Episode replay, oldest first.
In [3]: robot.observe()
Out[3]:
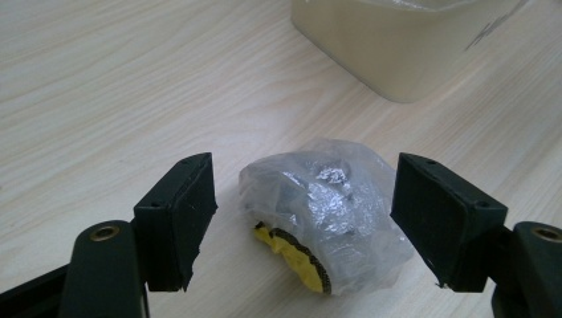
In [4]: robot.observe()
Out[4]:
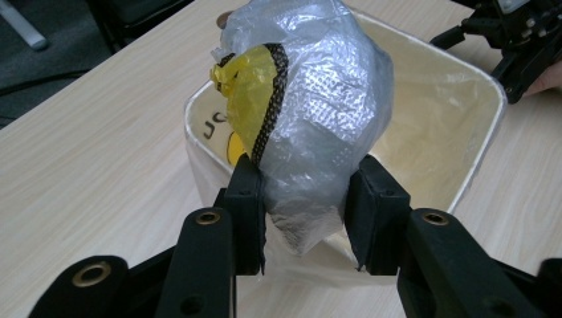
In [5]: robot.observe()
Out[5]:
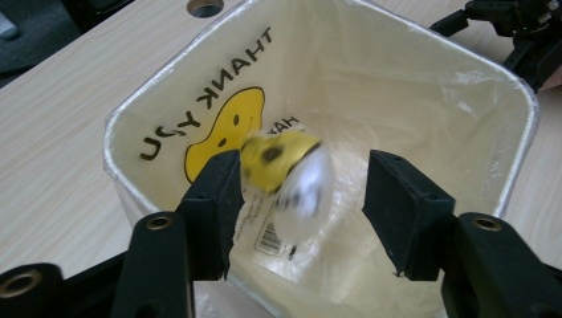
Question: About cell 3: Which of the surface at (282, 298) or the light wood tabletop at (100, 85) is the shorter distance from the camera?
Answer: surface at (282, 298)

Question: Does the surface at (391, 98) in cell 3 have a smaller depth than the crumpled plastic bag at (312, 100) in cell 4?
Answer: no

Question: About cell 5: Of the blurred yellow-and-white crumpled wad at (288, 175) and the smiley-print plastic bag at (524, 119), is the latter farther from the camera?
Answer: no

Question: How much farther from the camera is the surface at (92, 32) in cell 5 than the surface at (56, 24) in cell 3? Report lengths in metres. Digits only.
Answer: 0.118

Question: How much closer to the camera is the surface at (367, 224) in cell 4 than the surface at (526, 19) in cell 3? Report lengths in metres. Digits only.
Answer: 0.195

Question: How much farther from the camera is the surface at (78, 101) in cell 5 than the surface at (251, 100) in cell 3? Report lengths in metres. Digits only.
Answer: 0.097

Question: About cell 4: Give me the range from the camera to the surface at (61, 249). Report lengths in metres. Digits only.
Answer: 0.272

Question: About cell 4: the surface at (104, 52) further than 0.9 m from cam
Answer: yes

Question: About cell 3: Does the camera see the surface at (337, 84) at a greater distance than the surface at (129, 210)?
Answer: yes

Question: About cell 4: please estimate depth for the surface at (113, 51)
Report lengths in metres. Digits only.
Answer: 1.032

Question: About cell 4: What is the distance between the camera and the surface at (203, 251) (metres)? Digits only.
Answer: 0.060

